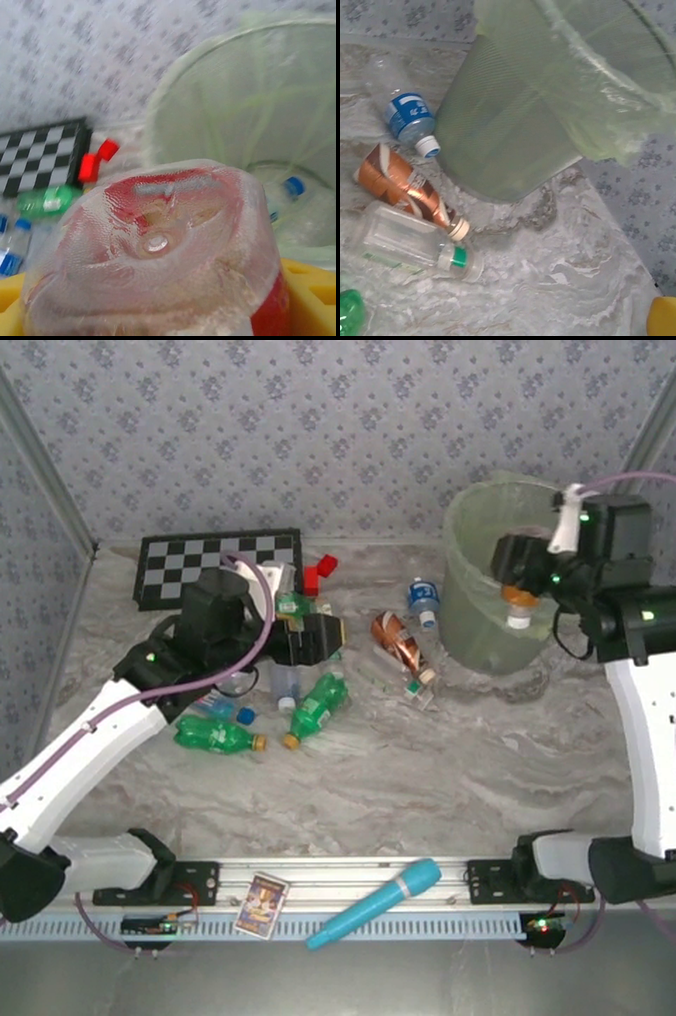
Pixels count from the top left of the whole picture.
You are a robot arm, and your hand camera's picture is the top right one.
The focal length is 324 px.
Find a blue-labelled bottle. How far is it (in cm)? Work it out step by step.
Position in the image: (409, 117)
Endpoints: (372, 57), (431, 156)
Size in the image = sqrt((431 - 372)^2 + (156 - 57)^2) = 115 px
Actual size ≈ 17.2 cm
Distance = focal length * actual size / size in the image = 324 * 17.2 / 115 = 48.5 cm
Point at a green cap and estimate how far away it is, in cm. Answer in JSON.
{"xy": [459, 257], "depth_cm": 40.3}
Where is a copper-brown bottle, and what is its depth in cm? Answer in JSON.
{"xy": [397, 181], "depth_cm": 39.4}
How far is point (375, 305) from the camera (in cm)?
36.8
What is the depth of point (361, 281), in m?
0.37
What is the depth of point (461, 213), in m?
0.49
